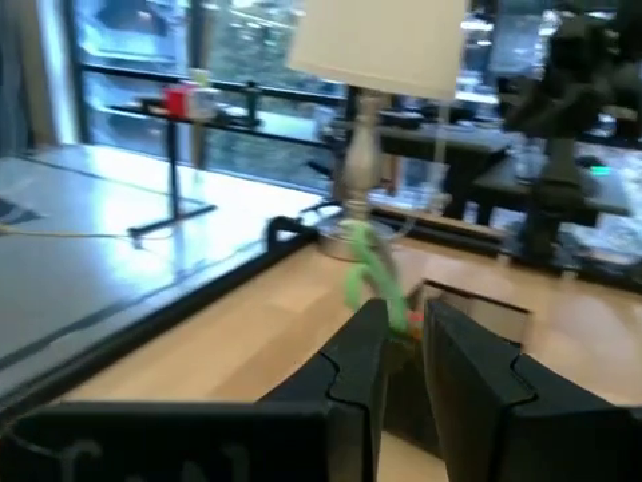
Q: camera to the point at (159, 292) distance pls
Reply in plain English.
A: Seen from the camera, the point at (159, 292) lies at a depth of 2.335 m.
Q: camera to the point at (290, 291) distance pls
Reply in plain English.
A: Seen from the camera, the point at (290, 291) lies at a depth of 0.587 m.
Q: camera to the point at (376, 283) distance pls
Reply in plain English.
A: Seen from the camera, the point at (376, 283) lies at a depth of 0.316 m.
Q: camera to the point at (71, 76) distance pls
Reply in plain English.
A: Seen from the camera, the point at (71, 76) lies at a depth of 4.772 m.
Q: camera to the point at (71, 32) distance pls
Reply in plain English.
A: Seen from the camera, the point at (71, 32) lies at a depth of 4.709 m.
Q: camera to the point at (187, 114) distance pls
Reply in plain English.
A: Seen from the camera, the point at (187, 114) lies at a depth of 2.515 m.
